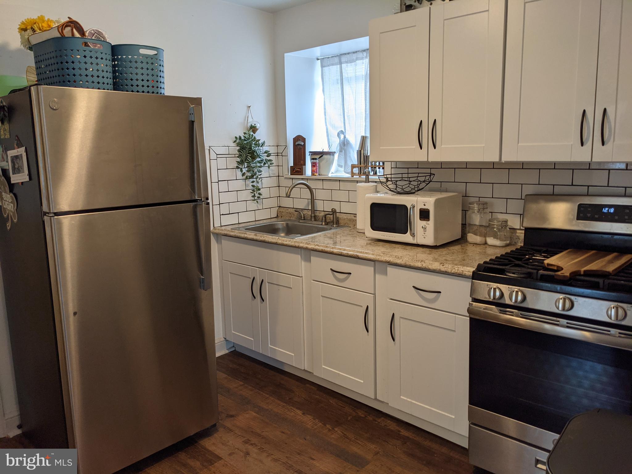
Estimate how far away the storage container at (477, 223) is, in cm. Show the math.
Edges: (478, 201), (478, 244)
Physical span ≈ 23.7 cm
Span in the image = 244 − 201 = 43 px
Focal length ≈ 490 px
Depth = focal length × physical span ÷ span in the image = 490 × 23.7 ÷ 43 = 270.1 cm
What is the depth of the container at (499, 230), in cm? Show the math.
Edges: (498, 217), (498, 246)
Physical span ≈ 15.4 cm
Span in the image = 246 − 217 = 29 px
Depth = focal length × physical span ÷ span in the image = 490 × 15.4 ÷ 29 = 260.2 cm
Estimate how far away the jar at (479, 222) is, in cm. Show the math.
Edges: (478, 201), (478, 244)
Physical span ≈ 23.7 cm
Span in the image = 244 − 201 = 43 px
Depth = focal length × physical span ÷ span in the image = 490 × 23.7 ÷ 43 = 270.1 cm
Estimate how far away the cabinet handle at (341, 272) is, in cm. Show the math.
Edges: (330, 270), (351, 274)
Physical span ≈ 11.6 cm
Span in the image = √((351 − 330)² + (274 − 270)²) = 21 px
Depth = focal length × physical span ÷ span in the image = 490 × 11.6 ÷ 21 = 270.7 cm
